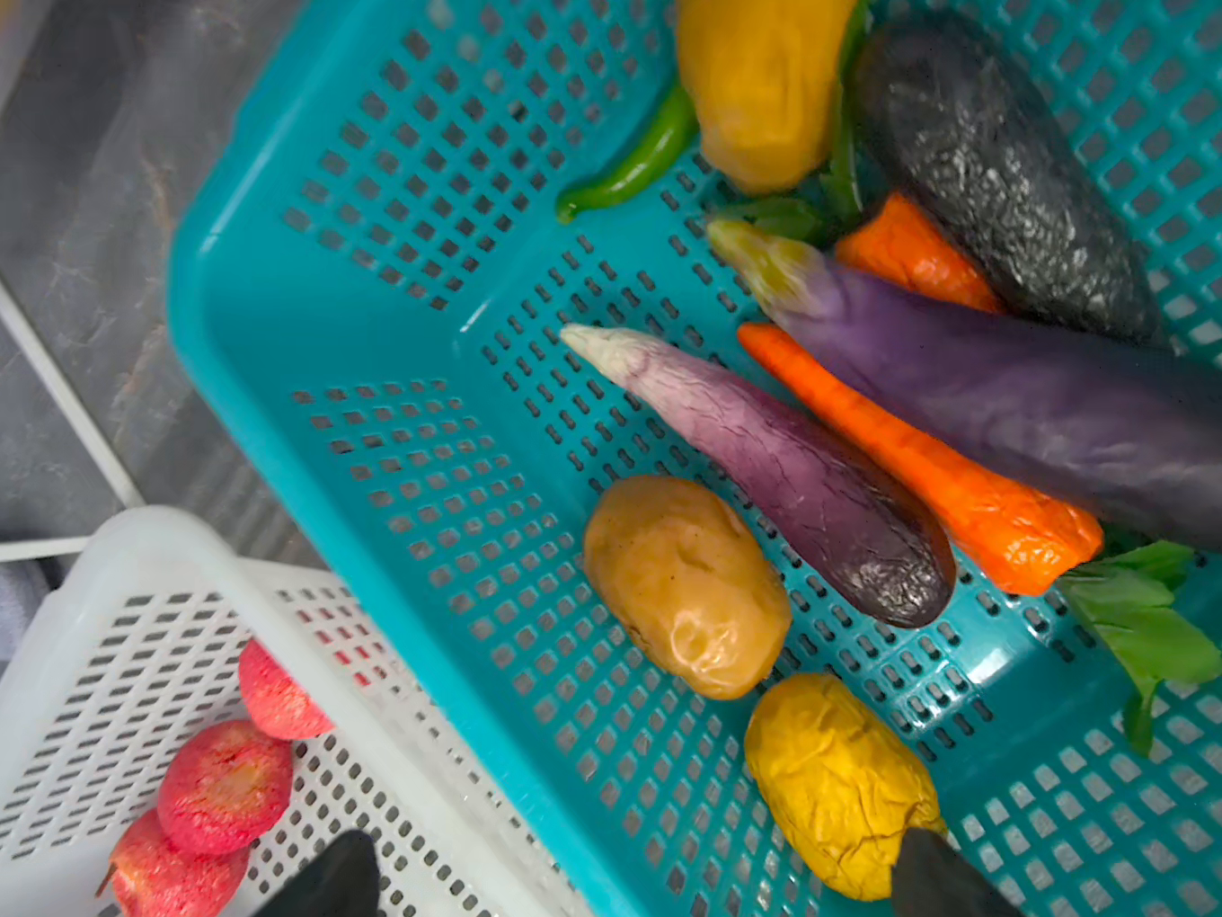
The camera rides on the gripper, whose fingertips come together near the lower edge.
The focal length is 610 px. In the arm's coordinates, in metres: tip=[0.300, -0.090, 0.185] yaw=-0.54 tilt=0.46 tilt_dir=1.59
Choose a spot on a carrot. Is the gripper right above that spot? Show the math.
Carrot: pixel (929, 468)
Where the gripper would land: (716, 646)
Offset right in the picture ≈ 0.070 m
Offset up in the picture ≈ 0.057 m
Picture right, in the arm's axes = (cos(yaw), sin(yaw)) = (cos(-0.54), sin(-0.54)) = (0.858, -0.514)
Picture up, in the arm's axes = (-sin(yaw), cos(yaw)) = (0.514, 0.858)
Move = offset right · picture right + offset up · picture up = 0.070 · (0.858, -0.514) + 0.057 · (0.514, 0.858) = (0.089, 0.013) m
New position = tip + move = (0.300, -0.090) + (0.089, 0.013) = (0.389, -0.077) m
Length of the move = √(0.089² + 0.013²) = 0.090 m
Lined up (within 0.02 m)? 0.090 ≥ 0.02, so no
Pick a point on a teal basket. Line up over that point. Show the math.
Teal basket: pixel (323, 392)
Where the gripper would land: (716, 646)
Offset right in the picture ≈ -0.133 m
Offset up in the picture ≈ 0.084 m
Picture right, in the arm's axes = (cos(yaw), sin(yaw)) = (cos(-0.54), sin(-0.54)) = (0.858, -0.514)
Picture up, in the arm's axes = (-sin(yaw), cos(yaw)) = (0.514, 0.858)
Move = offset right · picture right + offset up · picture up = -0.133 · (0.858, -0.514) + 0.084 · (0.514, 0.858) = (-0.071, 0.140) m
New position = tip + move = (0.300, -0.090) + (-0.071, 0.140) = (0.229, 0.050) m
Length of the move = √((-0.071)² + 0.140²) = 0.157 m
Lined up to begin with (within 0.02 m)? 0.157 ≥ 0.02, so no
